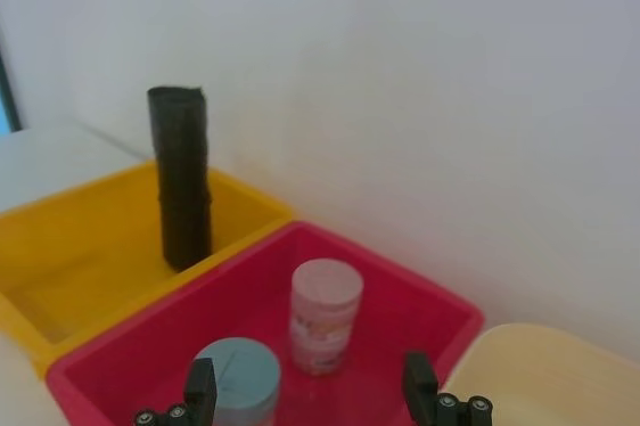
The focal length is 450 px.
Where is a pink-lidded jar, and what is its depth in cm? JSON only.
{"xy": [328, 285], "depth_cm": 30.8}
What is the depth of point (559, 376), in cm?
30.7
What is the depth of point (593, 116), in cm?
27.2
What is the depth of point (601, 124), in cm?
27.1
